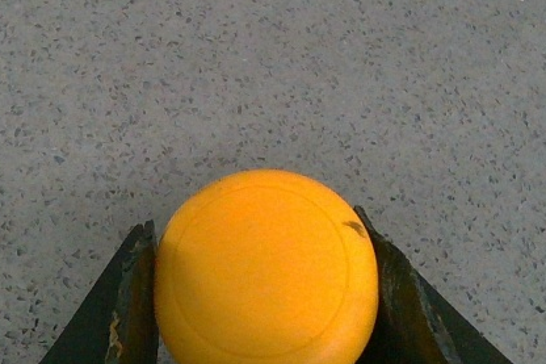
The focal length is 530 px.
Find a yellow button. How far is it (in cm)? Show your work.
Location: (267, 298)
Edge pixels: (155, 287), (377, 287)
Size in pixels = 377 − 155 = 222 px
True size ≈ 3.4 cm
Depth = focal length × true size ÷ size in pixels = 530 × 3.4 ÷ 222 = 8.1 cm
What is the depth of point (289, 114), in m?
0.21
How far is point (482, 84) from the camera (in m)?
0.23
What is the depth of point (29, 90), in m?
0.20
